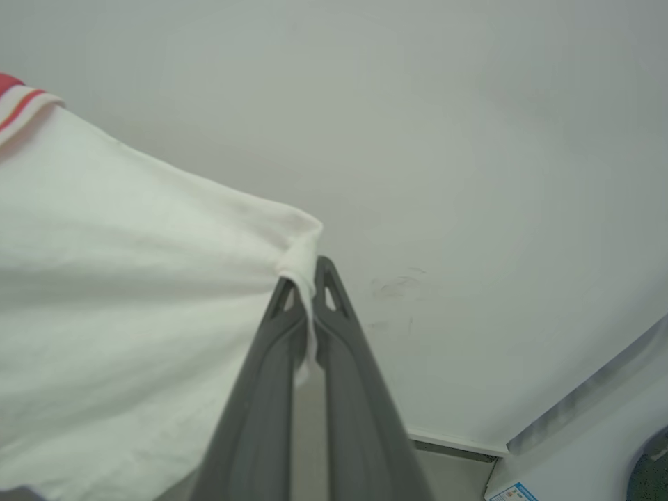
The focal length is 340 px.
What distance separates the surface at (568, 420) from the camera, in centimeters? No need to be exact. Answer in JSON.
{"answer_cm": 78}

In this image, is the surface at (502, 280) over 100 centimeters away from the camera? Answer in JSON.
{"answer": false}

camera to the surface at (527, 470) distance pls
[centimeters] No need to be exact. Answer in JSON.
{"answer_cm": 81}

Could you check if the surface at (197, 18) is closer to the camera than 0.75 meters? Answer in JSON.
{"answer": true}

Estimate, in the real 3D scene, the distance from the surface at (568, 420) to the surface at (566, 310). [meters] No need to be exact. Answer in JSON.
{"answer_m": 0.29}

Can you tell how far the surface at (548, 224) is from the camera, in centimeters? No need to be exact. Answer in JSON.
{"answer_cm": 57}

